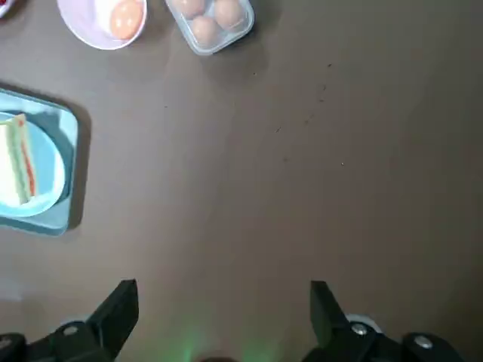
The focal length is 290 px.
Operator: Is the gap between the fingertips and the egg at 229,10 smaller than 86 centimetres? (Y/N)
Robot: Y
